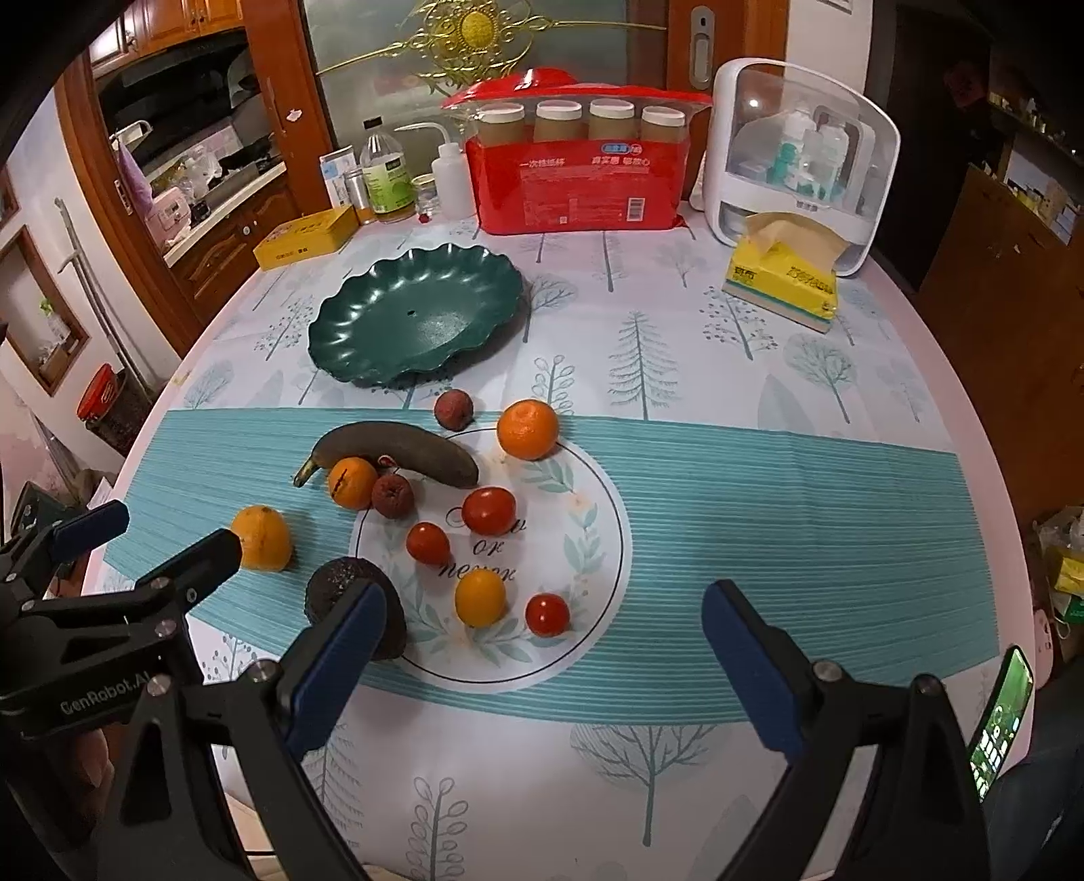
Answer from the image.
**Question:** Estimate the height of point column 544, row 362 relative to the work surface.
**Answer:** 0.0 centimetres

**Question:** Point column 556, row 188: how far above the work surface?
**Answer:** 7.3 centimetres

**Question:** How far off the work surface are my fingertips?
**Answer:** 13.3 centimetres

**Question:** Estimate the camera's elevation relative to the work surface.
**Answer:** 26.2 centimetres

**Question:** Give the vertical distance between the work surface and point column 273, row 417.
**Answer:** 0.0 centimetres

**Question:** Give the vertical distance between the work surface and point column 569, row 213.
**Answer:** 3.1 centimetres

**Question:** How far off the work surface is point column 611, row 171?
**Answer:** 9.6 centimetres

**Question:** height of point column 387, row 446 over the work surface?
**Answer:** 2.8 centimetres

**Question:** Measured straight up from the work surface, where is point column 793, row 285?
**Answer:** 4.5 centimetres

